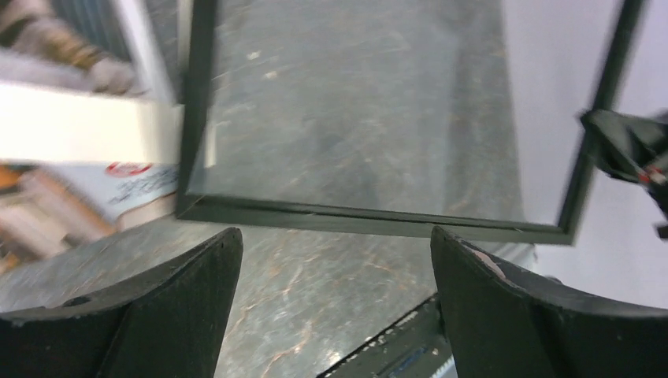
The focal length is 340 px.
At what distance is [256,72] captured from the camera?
1.095ft

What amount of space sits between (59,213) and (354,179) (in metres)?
0.284

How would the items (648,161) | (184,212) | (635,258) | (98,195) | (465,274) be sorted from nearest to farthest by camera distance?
(465,274) → (98,195) → (184,212) → (648,161) → (635,258)

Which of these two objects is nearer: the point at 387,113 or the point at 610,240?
the point at 387,113

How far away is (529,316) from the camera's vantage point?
7.1 cm

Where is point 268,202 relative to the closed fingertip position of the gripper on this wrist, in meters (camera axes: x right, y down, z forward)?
(-0.067, -0.006, 0.183)

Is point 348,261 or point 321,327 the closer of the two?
point 321,327

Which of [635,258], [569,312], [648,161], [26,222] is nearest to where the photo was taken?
[569,312]

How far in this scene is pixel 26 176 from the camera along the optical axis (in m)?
0.223

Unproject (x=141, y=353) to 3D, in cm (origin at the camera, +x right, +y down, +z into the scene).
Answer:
(-4.2, 3.5, 7.2)

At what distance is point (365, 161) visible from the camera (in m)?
0.432

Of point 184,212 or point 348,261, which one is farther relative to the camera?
point 348,261

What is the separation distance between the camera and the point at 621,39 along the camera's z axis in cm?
36.9

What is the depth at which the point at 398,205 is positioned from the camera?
47.4 cm

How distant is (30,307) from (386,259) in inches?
13.98

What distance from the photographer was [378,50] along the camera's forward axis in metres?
0.450

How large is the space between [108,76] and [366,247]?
0.317 meters

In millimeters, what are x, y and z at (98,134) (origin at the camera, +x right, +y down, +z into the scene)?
(-177, -41, 249)

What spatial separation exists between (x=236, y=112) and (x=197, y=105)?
0.122 ft

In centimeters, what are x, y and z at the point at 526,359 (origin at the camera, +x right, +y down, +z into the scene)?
(4.0, 3.7, 7.3)

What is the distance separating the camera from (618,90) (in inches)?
14.61

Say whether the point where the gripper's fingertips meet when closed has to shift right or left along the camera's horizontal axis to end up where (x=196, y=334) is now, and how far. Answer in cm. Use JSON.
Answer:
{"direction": "left", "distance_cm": 4.0}

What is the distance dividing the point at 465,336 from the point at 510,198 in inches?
27.29

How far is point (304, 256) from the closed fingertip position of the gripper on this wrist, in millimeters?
230

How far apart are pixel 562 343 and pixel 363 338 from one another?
399 mm

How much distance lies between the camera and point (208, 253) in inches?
4.28

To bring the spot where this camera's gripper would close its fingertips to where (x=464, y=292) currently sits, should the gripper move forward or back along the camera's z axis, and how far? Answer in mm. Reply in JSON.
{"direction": "back", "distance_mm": 42}
